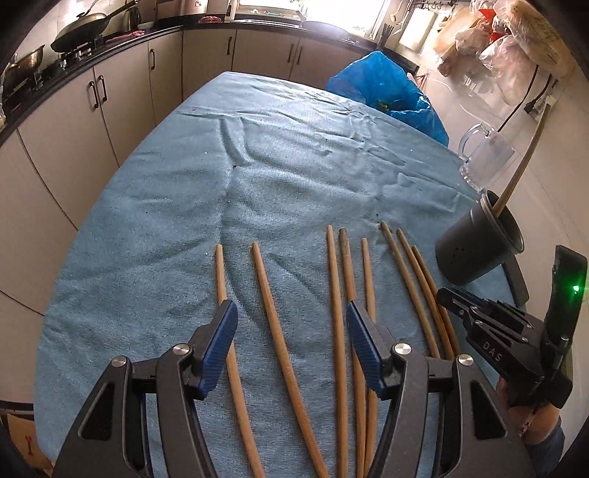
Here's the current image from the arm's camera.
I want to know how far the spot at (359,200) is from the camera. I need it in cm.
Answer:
About 25.2 centimetres.
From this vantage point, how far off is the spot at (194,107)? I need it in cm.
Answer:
About 28.1 centimetres.
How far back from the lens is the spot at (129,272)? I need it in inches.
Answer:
About 5.8 inches.
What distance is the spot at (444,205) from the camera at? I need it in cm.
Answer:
About 30.4 centimetres.
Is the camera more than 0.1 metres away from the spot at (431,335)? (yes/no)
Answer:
Yes.
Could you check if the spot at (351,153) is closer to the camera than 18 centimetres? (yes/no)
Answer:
No.
